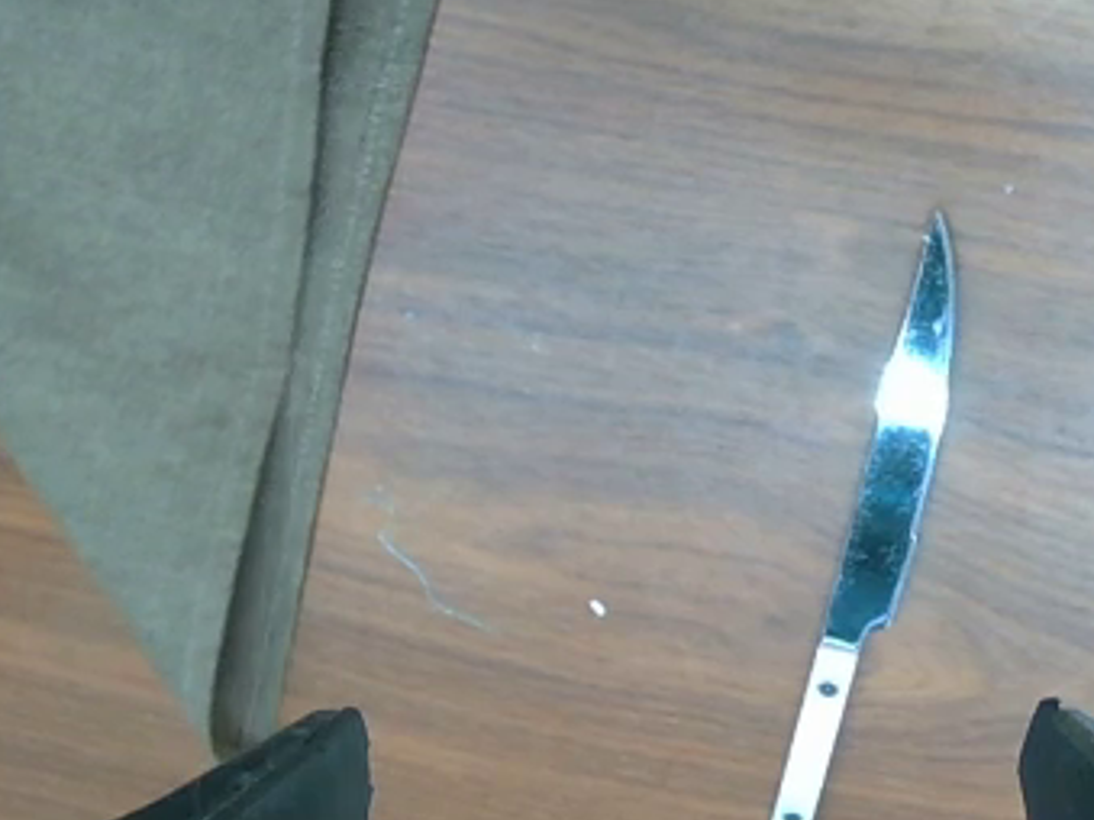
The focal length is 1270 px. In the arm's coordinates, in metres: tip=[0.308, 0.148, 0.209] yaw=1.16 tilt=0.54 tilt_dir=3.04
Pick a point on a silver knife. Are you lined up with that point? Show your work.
Silver knife: at (911, 401)
Spot straight below the gripper: (836, 372)
Error right in the picture ~ 0.020 m
Error up in the picture ~ -0.006 m
Picture right, in the arm's axes = (cos(yaw), sin(yaw)) = (cos(1.16), sin(1.16)) = (0.399, 0.917)
Picture up, in the arm's axes = (-sin(yaw), cos(yaw)) = (-0.917, 0.399)
Move = error right * picture right + error up * picture up = 0.020 * (0.399, 0.917) + (-0.006) * (-0.917, 0.399) = (0.013, 0.016) m
Goal = tip + move = (0.308, 0.148) + (0.013, 0.016) = (0.321, 0.164) m
Distance to move = sqrt(0.013**2 + 0.016**2) = 0.021 m
Lined up (within 0.02 m)? 0.021 >= 0.02, so no
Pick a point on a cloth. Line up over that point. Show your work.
Cloth: at (91, 30)
Spot straight below the gripper: (836, 372)
Error right in the picture ~ -0.197 m
Error up in the picture ~ 0.085 m
Picture right, in the arm's axes = (cos(yaw), sin(yaw)) = (cos(1.16), sin(1.16)) = (0.399, 0.917)
Picture up, in the arm's axes = (-sin(yaw), cos(yaw)) = (-0.917, 0.399)
Move = error right * picture right + error up * picture up = -0.197 * (0.399, 0.917) + 0.085 * (-0.917, 0.399) = (-0.157, -0.147) m
Goal = tip + move = (0.308, 0.148) + (-0.157, -0.147) = (0.151, 0.001) m
Distance to move = sqrt((-0.157)**2 + (-0.147)**2) = 0.215 m
Already lined up (within 0.02 m)? 0.215 >= 0.02, so no
